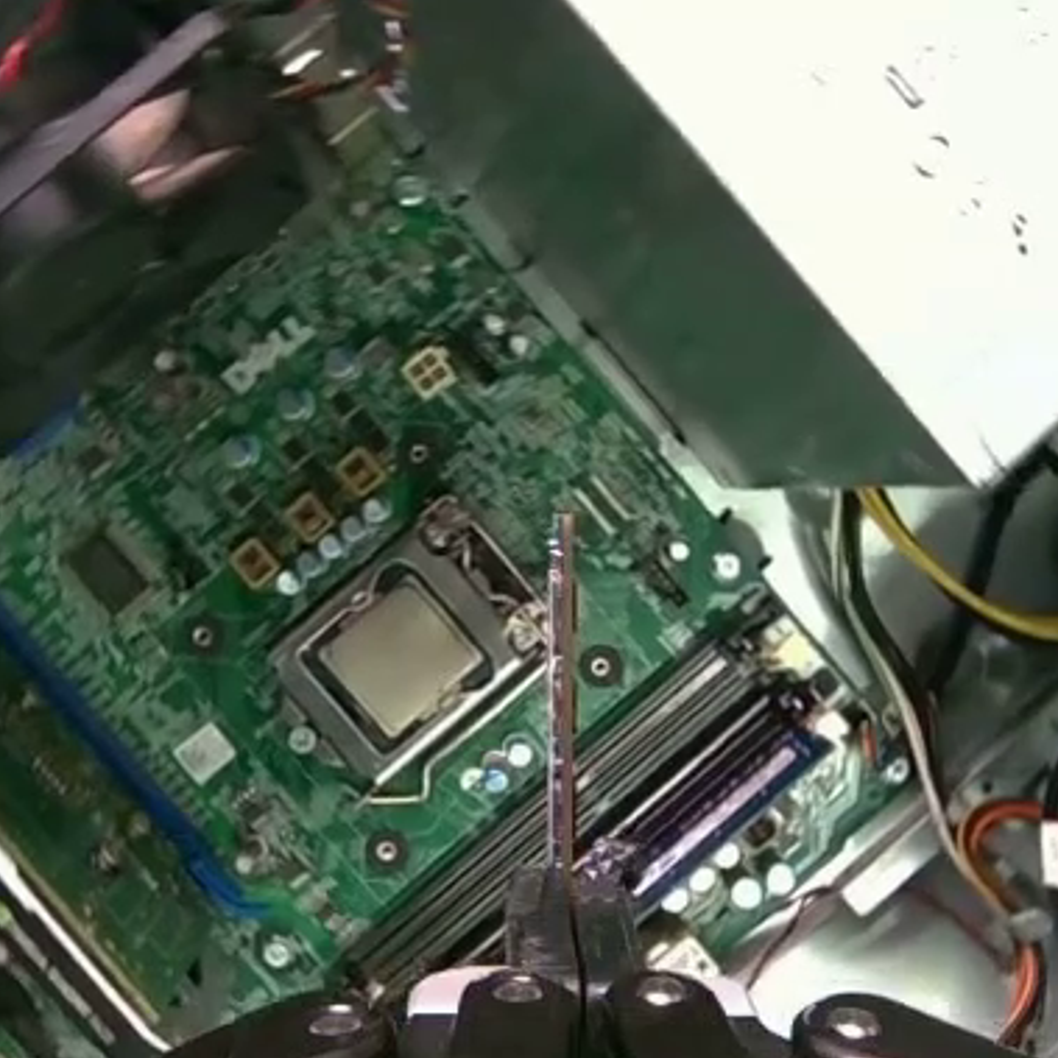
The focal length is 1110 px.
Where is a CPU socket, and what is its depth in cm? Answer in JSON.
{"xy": [425, 646], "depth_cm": 29.1}
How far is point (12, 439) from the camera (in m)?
0.238
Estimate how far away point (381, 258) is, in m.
0.298
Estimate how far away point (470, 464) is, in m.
0.298
